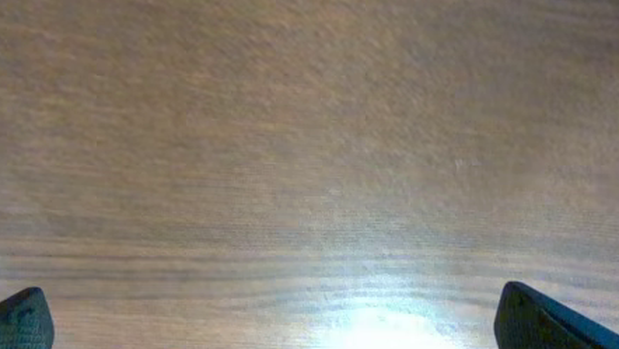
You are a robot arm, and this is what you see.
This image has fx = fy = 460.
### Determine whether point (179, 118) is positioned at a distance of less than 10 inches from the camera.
Yep

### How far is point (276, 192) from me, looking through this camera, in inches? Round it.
9 inches

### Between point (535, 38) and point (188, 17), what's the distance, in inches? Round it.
7 inches

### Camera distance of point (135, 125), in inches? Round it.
8 inches

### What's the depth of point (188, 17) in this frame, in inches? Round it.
8 inches

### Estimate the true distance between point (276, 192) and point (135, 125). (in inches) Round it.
3 inches

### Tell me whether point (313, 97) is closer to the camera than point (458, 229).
Yep

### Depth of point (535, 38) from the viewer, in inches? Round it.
10 inches

